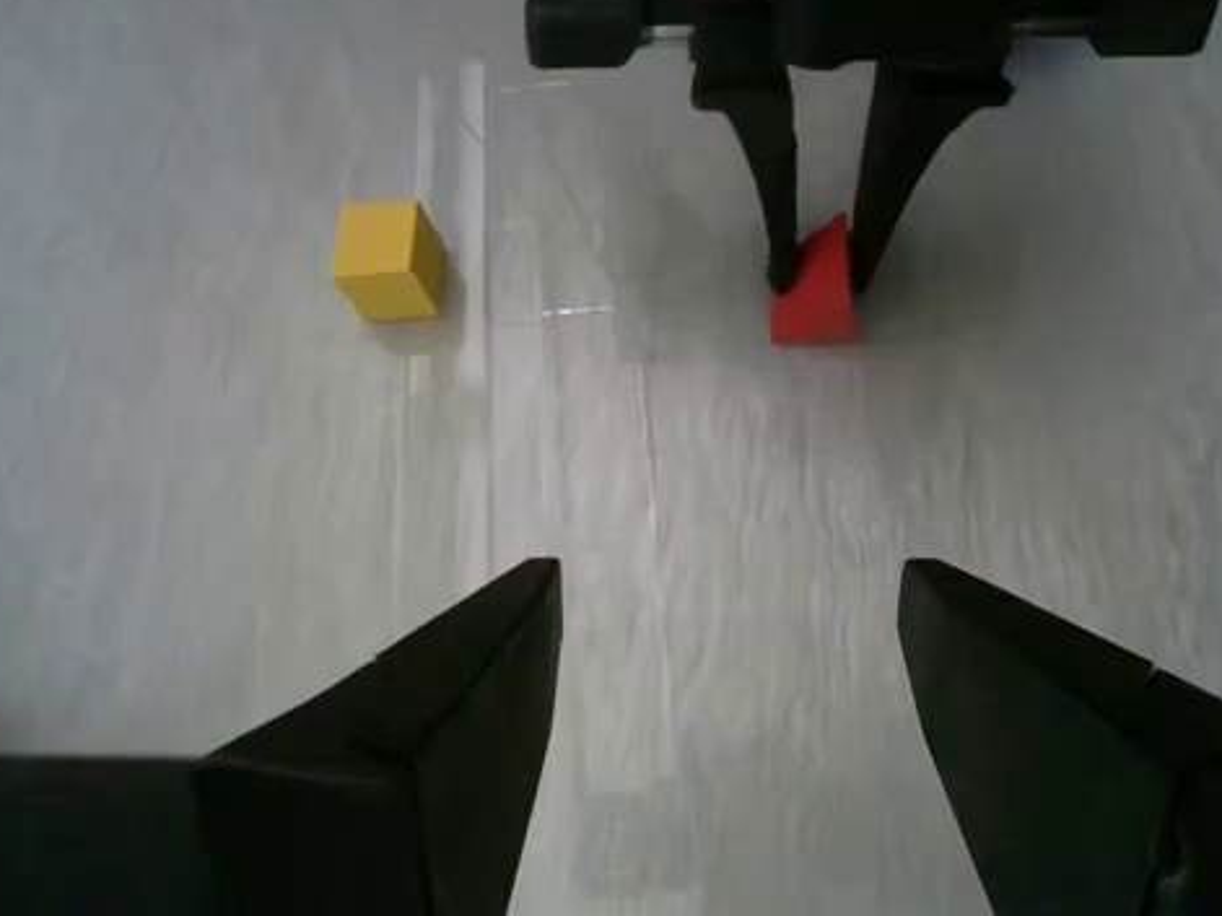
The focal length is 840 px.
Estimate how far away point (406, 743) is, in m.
0.06
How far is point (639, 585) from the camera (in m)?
0.27
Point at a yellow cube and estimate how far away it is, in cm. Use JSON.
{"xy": [390, 258], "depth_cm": 28.8}
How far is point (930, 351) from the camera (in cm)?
28.6
